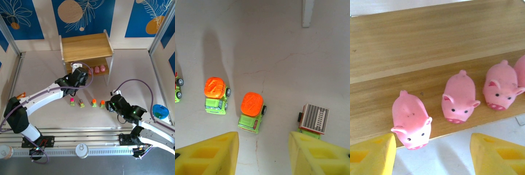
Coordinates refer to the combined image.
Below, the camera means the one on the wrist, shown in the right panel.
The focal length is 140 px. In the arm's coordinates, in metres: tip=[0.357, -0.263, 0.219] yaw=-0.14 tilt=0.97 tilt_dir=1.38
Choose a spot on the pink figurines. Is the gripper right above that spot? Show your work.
Pink figurines: at (459, 99)
Going straight down, the gripper lands at: (426, 159)
Offset right in the picture ≈ 0.025 m
Offset up in the picture ≈ 0.037 m
Picture right, in the arm's axes = (cos(yaw), sin(yaw)) = (cos(-0.14), sin(-0.14)) = (0.990, -0.140)
Picture up, in the arm's axes = (-sin(yaw), cos(yaw)) = (0.140, 0.990)
Move = offset right × picture right + offset up × picture up = 0.025 × (0.990, -0.140) + 0.037 × (0.140, 0.990) = (0.030, 0.033) m
Target = tip + move = (0.357, -0.263) + (0.030, 0.033) = (0.387, -0.230) m
Length of the move = √(0.030² + 0.033²) = 0.045 m
Lined up (within 0.02 m)? 0.045 ≥ 0.02, so no
